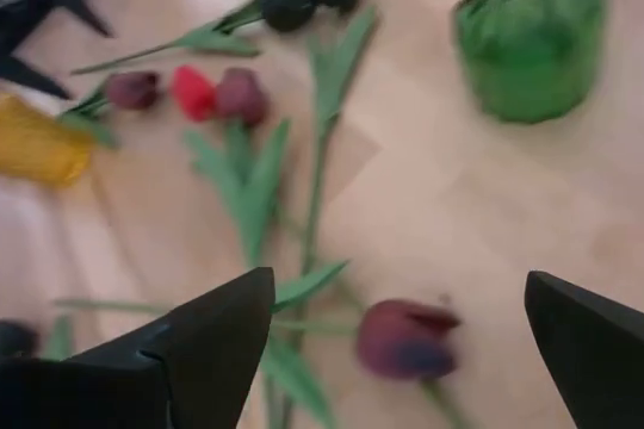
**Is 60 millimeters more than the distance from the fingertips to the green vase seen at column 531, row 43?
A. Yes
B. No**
B

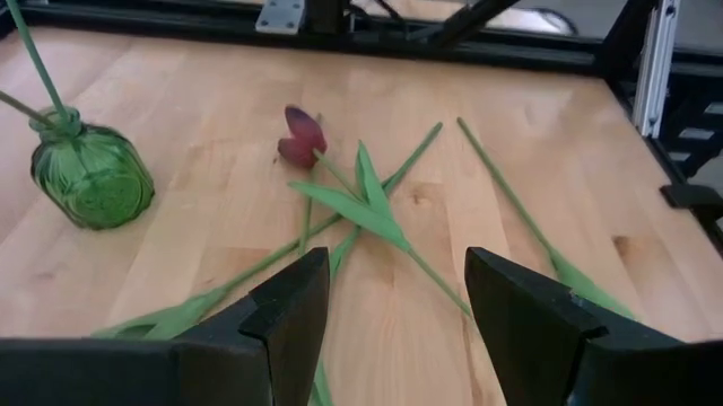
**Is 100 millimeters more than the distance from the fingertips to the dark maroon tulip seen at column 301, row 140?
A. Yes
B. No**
B

